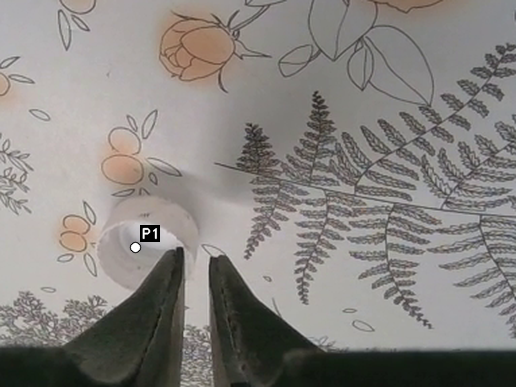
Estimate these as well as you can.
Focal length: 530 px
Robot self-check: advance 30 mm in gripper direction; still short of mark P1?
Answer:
No
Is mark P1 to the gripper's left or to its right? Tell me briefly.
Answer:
That's left.
